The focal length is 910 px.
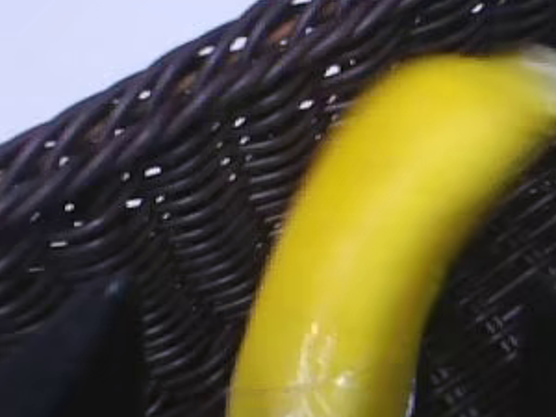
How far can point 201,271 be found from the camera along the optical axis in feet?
0.807

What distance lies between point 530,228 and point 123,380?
182 mm

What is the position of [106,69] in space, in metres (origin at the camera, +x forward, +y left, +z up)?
(0.292, 0.055, 0.045)

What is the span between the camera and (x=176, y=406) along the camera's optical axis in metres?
0.257

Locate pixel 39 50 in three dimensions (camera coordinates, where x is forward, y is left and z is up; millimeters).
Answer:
(298, 78, 52)

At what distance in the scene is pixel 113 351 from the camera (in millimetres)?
110

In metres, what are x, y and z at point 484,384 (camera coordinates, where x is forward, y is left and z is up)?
(0.256, -0.057, -0.048)

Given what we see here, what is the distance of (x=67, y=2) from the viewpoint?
30.4 cm

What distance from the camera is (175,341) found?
25.2 centimetres

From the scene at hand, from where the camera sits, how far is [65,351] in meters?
0.098

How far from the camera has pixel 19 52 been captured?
29.8 cm

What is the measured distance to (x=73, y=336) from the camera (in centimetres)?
10.1

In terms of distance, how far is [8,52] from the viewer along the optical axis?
0.978 feet
